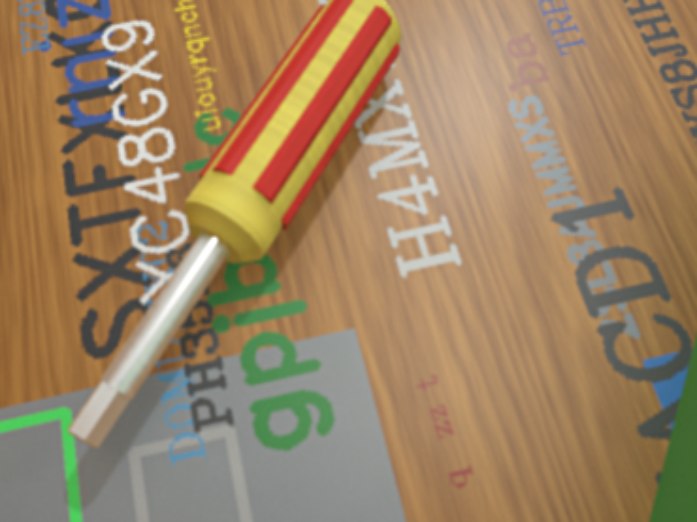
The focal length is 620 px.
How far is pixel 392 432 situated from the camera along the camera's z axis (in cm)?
11.2

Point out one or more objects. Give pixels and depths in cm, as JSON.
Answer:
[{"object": "screwdriver", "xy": [260, 176], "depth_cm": 11.3}]

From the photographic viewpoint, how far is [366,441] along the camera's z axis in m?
0.11

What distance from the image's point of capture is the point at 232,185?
0.367ft

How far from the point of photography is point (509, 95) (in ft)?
0.47

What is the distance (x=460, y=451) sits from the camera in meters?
0.11

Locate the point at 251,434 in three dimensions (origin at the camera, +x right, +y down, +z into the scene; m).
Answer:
(-0.018, 0.032, 0.111)

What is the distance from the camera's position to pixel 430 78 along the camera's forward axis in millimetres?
145

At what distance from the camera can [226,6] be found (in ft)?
0.50

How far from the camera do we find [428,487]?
0.355 ft

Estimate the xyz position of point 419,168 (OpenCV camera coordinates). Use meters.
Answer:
(0.015, -0.019, 0.135)
